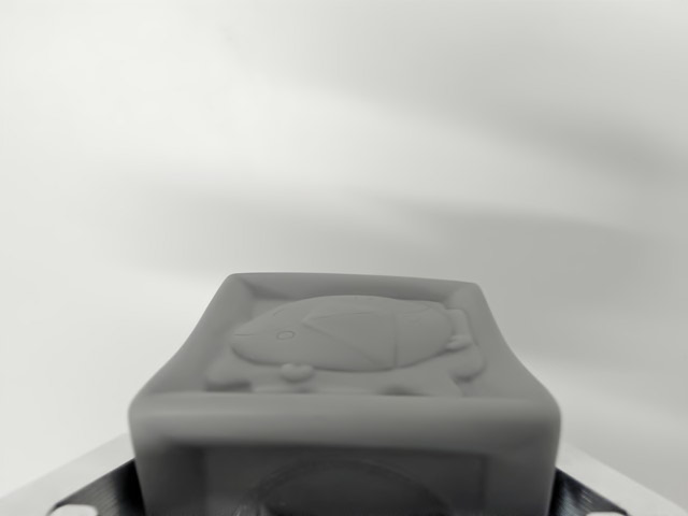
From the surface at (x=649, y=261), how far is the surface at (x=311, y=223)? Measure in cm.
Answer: Around 14.1 cm.
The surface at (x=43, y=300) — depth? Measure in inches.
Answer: 9.3 in.
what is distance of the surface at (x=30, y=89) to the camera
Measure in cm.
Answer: It's about 21.2 cm away.
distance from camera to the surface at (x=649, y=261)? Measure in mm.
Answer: Roughly 227 mm from the viewpoint.
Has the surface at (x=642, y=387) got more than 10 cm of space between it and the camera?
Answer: Yes.
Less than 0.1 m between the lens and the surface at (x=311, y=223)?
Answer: No.
